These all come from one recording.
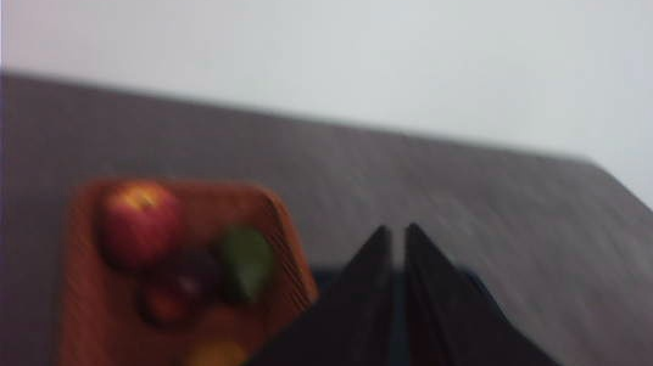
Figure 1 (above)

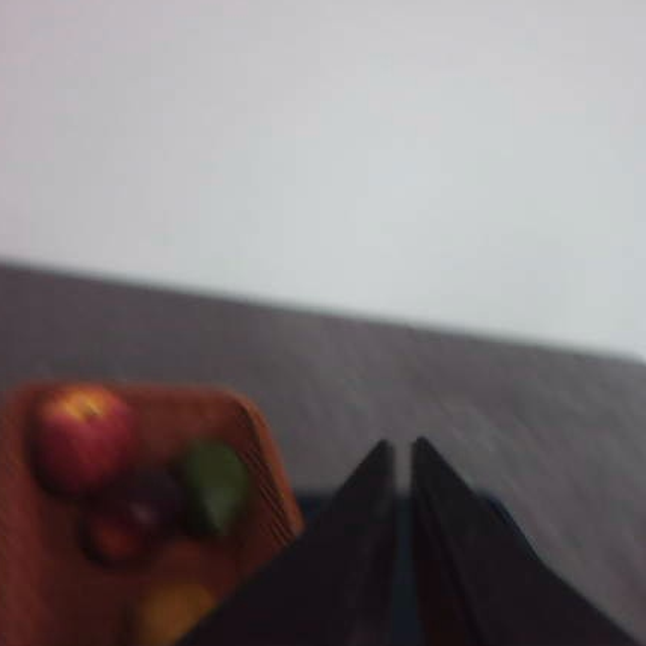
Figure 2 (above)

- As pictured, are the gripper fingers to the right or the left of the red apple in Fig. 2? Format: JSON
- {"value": "right"}
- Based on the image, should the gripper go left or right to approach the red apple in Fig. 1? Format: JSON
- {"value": "left"}
